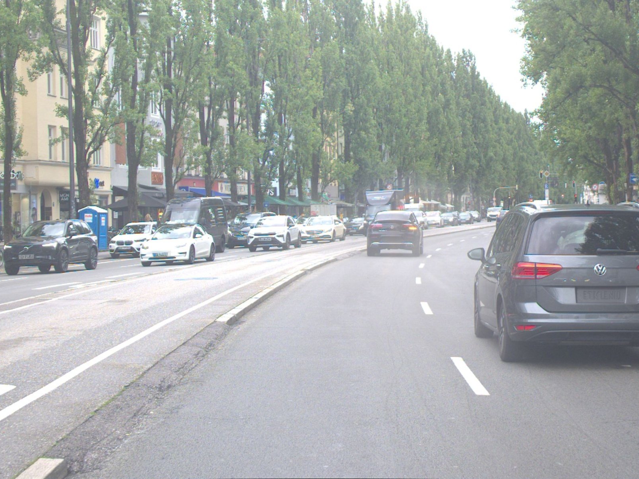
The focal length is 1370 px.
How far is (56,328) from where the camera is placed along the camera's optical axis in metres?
17.0

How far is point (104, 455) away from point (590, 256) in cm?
618

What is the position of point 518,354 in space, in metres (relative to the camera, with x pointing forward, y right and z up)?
(13.46, 1.96, -1.13)

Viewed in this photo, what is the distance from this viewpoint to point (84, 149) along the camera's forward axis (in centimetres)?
6802

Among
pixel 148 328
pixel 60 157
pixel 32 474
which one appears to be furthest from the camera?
pixel 60 157

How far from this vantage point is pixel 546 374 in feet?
42.9

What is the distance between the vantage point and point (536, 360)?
44.6 ft

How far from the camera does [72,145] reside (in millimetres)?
79295

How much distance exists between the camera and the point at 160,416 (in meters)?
10.3

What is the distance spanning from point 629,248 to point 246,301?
32.2 ft

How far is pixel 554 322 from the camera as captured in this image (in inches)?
516

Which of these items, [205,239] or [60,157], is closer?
[205,239]

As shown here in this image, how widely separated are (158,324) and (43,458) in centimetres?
957

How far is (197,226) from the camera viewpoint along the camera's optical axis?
50.5 meters

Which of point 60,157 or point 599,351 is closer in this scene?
point 599,351

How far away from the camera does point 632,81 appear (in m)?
56.4

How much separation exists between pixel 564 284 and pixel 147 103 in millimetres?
67060

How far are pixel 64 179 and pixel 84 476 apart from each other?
71.7m

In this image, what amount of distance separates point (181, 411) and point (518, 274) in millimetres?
4123

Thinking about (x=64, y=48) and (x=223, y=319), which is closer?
(x=223, y=319)

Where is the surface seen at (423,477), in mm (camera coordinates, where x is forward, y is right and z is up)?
(8136, 616, -1404)

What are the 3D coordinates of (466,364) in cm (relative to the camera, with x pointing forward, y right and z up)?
(1389, 149, -126)

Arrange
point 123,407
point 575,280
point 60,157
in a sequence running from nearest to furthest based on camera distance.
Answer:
point 123,407 → point 575,280 → point 60,157
